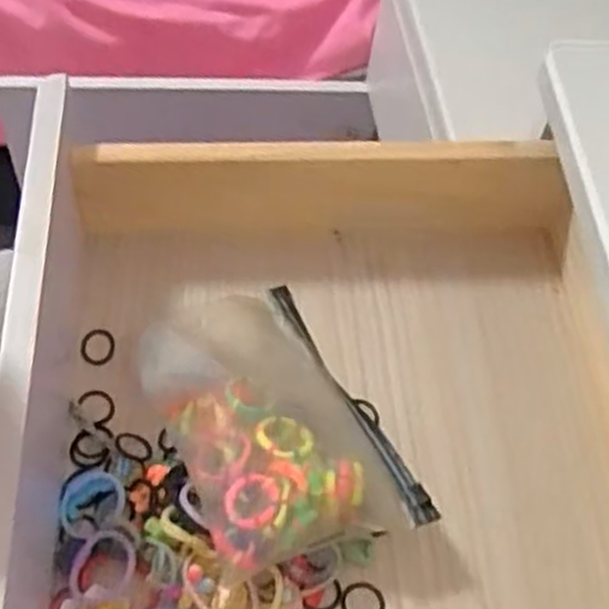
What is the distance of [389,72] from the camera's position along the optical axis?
855 millimetres

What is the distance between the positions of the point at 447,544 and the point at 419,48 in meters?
0.483

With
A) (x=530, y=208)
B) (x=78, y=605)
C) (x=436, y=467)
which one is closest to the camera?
(x=78, y=605)

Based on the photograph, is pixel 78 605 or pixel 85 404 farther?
pixel 85 404

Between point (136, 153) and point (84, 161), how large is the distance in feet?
0.096

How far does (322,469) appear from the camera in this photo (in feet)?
1.258

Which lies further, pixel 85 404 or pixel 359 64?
pixel 359 64

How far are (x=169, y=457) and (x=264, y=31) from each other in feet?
1.834

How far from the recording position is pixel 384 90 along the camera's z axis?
2.832 feet

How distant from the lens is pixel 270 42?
85.8 cm

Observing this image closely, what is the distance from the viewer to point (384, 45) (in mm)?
855

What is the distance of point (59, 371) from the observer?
450 mm

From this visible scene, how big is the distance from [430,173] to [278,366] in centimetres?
14.3

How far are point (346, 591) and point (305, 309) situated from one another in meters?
0.162

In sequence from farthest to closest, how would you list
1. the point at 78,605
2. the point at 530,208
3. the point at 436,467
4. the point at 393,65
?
the point at 393,65, the point at 530,208, the point at 436,467, the point at 78,605

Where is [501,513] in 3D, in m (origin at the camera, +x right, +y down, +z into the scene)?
(0.100, 0.106, 0.423)

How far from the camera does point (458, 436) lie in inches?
17.53

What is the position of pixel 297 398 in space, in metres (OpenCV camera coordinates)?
(-0.004, 0.048, 0.425)

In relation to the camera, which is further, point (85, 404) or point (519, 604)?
point (85, 404)

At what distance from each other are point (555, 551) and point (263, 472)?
15.1 centimetres

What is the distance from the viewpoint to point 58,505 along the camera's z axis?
409mm

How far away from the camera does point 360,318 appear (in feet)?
1.583

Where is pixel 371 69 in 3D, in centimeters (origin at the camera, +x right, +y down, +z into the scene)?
(6.8, -23.9, 85.7)
